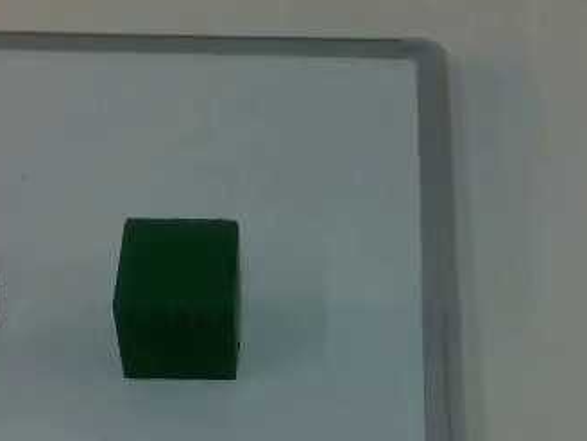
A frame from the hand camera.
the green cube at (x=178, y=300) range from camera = 432 mm
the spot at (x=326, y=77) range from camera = 616 mm
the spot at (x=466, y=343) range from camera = 483 mm
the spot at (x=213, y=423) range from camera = 451 mm
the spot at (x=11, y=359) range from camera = 477 mm
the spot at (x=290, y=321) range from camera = 491 mm
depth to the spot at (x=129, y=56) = 633 mm
